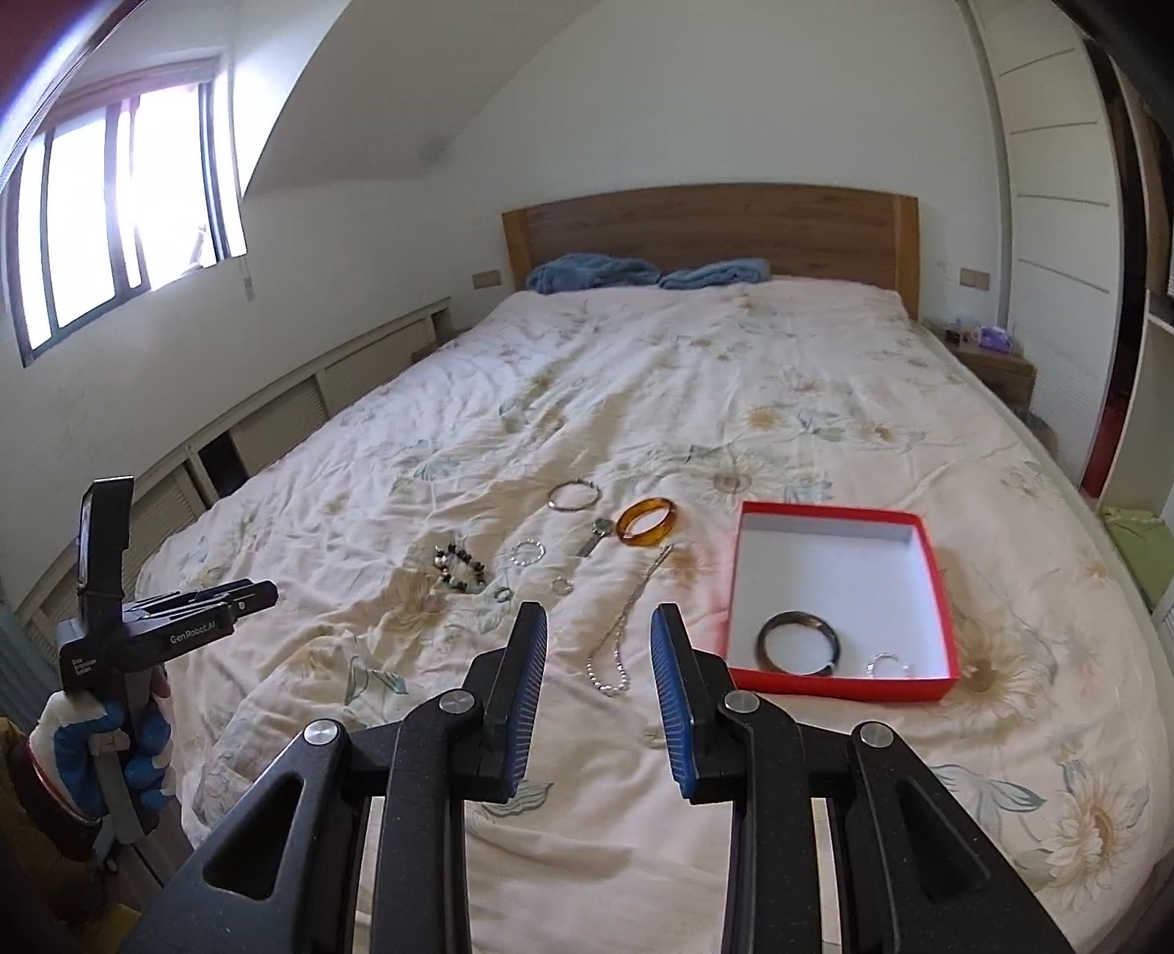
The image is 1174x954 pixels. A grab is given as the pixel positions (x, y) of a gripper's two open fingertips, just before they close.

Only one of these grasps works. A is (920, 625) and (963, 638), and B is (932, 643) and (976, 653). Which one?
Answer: A

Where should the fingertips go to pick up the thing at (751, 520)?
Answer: [[905, 578], [949, 576]]

